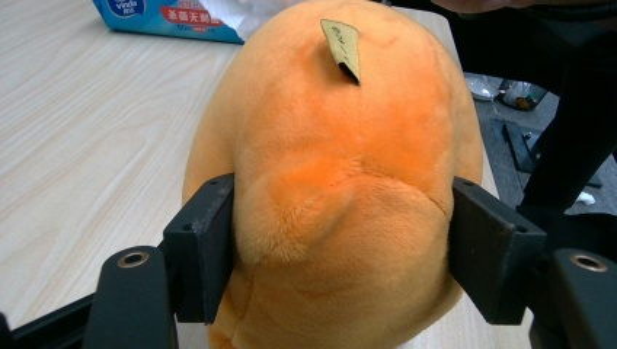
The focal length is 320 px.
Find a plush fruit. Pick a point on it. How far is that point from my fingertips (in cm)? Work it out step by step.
Where the fingertips would meet: pixel (337, 192), depth ≈ 11.2 cm
Plush fruit: pixel (342, 181), depth ≈ 6.7 cm
Ahead = object depth - fingertip depth = 6.7 - 11.2 = -4.5 cm
Right of the fingertips ≈ -0.3 cm
Down from the fingertips ≈ -0.5 cm
Distance = √(ahead² + right² + down²) = √((-4.5)² + (-0.3)² + (-0.5)²) = 4.5 cm
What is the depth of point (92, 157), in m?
0.192
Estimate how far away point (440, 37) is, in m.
0.365
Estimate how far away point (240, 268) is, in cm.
7.8
